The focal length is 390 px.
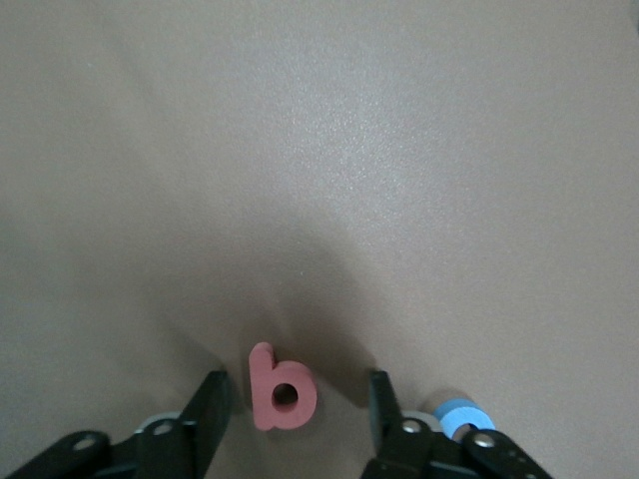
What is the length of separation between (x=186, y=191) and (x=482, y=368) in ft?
0.45

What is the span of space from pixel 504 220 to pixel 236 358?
0.12m

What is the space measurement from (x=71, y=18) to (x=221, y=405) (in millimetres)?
157

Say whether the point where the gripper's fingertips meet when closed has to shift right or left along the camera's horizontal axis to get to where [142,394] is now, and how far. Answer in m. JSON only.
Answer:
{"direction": "left", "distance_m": 0.061}

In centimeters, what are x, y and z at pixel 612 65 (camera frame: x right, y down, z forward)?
(11.5, -7.1, 15.3)

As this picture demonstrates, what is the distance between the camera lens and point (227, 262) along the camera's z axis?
0.497 feet

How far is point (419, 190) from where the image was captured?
0.15m

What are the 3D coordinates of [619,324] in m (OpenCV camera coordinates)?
(0.122, 0.033, 0.158)

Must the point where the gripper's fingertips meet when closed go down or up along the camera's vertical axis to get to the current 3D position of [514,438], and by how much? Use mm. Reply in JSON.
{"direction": "down", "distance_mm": 18}

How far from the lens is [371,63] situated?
150mm

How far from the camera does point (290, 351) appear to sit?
154 millimetres

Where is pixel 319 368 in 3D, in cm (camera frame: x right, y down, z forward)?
(-0.1, 5.0, 15.5)

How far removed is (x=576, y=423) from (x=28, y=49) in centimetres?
26.2

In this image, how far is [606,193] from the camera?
0.509ft

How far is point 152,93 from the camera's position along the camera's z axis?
147mm

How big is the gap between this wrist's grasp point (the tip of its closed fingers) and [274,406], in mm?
20

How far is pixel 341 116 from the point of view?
0.494 feet

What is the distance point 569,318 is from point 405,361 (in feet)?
0.23

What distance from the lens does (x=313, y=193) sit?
151 mm

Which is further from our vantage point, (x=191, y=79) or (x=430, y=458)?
(x=191, y=79)

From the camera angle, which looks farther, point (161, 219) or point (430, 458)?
point (161, 219)

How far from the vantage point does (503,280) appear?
0.16m

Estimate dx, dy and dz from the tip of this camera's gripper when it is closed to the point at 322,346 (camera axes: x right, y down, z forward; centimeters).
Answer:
(1.0, -2.1, -1.0)

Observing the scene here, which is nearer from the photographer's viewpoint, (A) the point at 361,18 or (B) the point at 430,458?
(B) the point at 430,458

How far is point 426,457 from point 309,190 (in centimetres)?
9.8
